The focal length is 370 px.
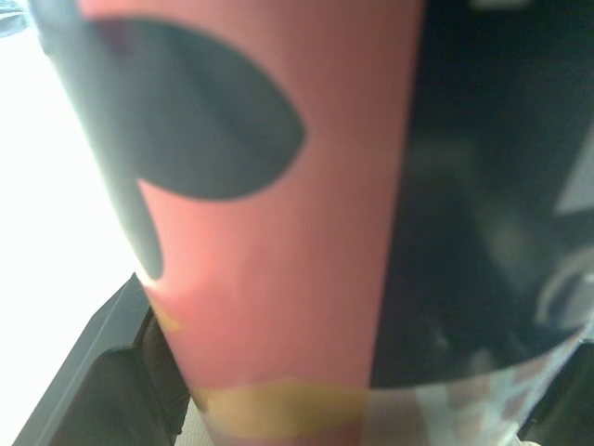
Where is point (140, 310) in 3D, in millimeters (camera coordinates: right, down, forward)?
(-27, 15, 63)

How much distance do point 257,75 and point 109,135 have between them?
0.083ft

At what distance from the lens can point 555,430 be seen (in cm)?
6.2

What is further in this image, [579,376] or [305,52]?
[579,376]

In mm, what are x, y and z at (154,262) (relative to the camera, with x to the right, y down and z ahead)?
(-24, 7, 61)

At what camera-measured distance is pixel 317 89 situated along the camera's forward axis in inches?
1.57

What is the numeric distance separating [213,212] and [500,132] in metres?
0.037

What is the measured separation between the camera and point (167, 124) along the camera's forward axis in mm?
47

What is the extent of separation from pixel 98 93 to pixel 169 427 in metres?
0.059

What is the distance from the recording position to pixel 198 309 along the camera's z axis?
0.202ft

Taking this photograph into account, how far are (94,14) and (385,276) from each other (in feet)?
0.160

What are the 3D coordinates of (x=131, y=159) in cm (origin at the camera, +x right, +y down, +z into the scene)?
(-2.4, -0.9, 5.2)

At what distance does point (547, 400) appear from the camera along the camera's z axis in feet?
0.207

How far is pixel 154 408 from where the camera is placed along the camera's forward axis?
6.3cm

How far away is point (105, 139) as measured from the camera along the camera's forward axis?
5.2 centimetres

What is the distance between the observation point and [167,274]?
0.061 metres

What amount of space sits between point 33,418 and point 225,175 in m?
0.045

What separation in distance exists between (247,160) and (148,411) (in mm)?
48

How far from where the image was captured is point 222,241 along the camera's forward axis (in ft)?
0.175

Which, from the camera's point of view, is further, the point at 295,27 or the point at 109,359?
the point at 109,359
